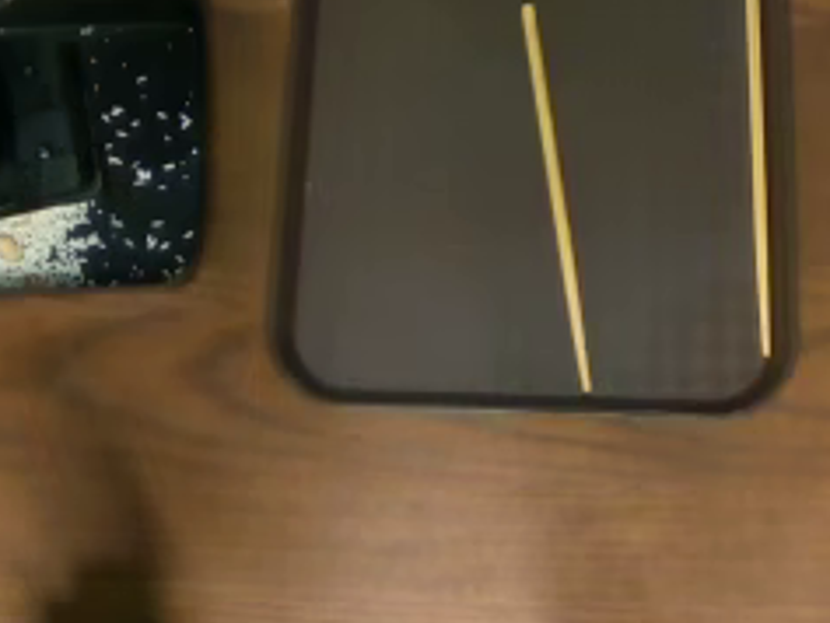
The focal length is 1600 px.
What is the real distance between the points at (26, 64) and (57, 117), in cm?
2.5
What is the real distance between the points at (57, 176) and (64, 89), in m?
0.034
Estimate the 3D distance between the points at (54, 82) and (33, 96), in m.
0.010
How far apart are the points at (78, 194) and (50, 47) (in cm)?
5.9
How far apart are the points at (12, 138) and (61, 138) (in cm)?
2.0
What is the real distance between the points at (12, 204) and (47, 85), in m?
0.048
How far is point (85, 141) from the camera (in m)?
0.633
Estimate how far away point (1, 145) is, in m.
0.606
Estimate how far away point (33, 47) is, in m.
0.619
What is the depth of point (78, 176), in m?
0.611
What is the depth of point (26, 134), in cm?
61.5
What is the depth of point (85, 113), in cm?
63.4
